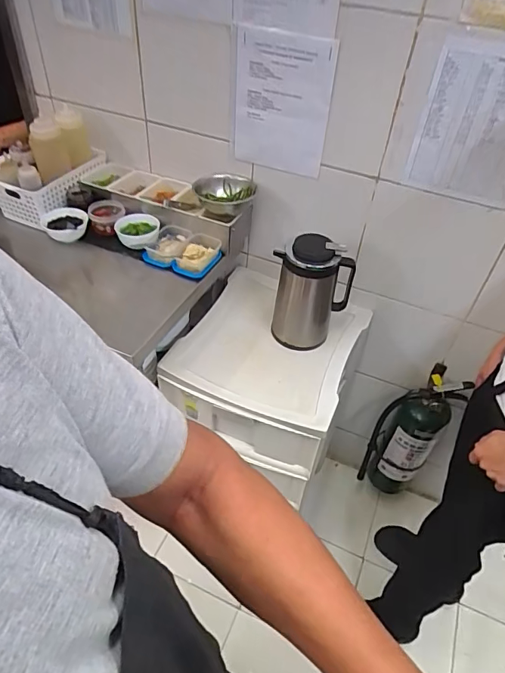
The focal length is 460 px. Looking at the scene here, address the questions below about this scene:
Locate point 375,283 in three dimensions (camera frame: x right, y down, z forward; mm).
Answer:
(318, -136, 1187)

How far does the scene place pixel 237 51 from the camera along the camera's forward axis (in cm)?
97.4

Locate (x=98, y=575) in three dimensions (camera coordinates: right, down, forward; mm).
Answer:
(-79, 123, 235)

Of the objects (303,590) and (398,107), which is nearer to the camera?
(303,590)

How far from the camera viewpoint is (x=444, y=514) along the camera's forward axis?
1.037 m

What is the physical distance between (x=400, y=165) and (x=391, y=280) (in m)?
0.277

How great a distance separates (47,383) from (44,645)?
123 mm

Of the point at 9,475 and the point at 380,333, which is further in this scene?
the point at 380,333

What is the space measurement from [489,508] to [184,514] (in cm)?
81.8

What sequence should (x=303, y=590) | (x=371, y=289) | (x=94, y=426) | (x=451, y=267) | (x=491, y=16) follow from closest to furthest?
(x=94, y=426)
(x=303, y=590)
(x=491, y=16)
(x=451, y=267)
(x=371, y=289)

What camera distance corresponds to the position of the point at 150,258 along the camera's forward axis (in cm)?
110.8

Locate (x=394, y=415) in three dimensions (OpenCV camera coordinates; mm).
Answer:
(407, 227, 1315)

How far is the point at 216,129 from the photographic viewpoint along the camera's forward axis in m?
1.101

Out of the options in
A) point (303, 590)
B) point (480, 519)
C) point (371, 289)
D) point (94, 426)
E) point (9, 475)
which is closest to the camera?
point (9, 475)

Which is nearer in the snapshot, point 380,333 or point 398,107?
point 398,107

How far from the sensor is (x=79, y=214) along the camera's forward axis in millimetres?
1155

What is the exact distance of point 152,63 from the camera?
3.489ft

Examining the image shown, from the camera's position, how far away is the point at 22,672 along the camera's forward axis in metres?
0.187

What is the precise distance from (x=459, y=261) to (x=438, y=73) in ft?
1.328

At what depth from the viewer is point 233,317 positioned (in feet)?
4.040

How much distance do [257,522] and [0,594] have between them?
0.200m

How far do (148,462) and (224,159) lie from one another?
0.981 metres

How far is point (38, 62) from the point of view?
45.45 inches
